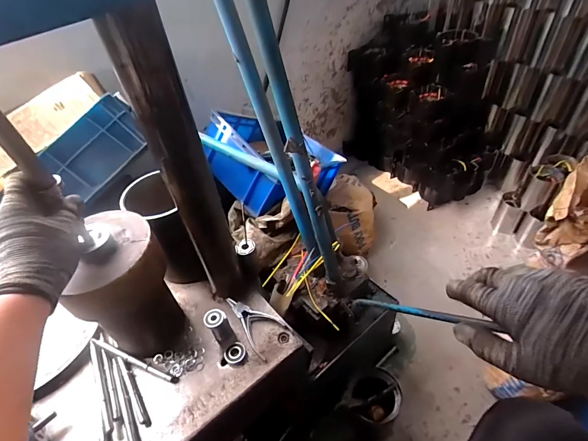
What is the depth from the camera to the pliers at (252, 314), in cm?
61.1
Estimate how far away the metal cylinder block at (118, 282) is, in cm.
54.3
